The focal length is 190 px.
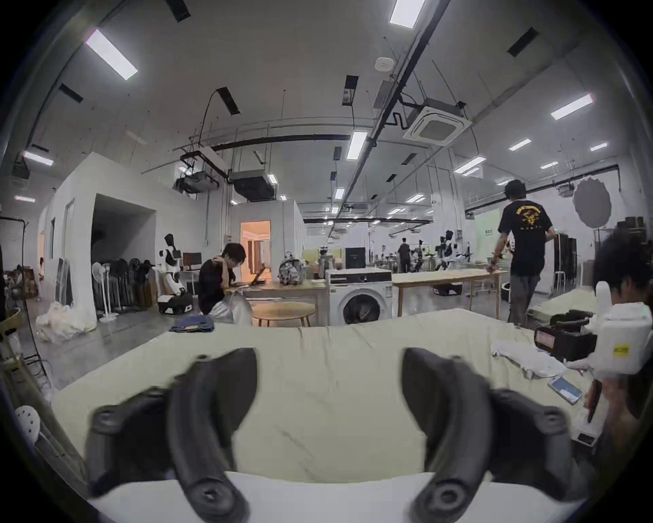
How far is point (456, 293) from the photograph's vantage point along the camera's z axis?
12.804ft

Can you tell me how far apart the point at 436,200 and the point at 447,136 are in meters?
4.02

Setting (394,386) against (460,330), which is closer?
(394,386)

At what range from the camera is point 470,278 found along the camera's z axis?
175.0cm

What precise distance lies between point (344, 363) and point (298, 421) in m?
0.34

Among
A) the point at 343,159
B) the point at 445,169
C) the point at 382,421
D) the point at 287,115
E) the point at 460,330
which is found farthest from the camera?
the point at 343,159

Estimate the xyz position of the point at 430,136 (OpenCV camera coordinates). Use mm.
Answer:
(2030, -2459, 2922)

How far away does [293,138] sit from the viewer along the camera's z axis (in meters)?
3.87

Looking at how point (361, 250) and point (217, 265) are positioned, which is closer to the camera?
point (217, 265)

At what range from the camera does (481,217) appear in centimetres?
431.0

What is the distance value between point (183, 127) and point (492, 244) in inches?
382.34

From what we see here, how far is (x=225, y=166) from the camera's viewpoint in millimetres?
4192

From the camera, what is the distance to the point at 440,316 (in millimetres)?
1122

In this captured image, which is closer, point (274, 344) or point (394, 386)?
point (394, 386)

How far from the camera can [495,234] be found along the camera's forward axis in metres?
3.75

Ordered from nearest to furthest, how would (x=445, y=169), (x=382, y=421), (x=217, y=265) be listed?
(x=382, y=421), (x=217, y=265), (x=445, y=169)

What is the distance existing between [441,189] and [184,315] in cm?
851.9

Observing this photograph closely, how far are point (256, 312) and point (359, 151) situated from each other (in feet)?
13.26

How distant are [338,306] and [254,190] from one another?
530.3 cm

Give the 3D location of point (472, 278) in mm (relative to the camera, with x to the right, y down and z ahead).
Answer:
(1617, 180, 1753)

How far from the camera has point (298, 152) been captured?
692.0 cm

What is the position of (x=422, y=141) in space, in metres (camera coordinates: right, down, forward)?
(1.942, -2.458, 3.152)

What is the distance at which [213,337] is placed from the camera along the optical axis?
882 millimetres
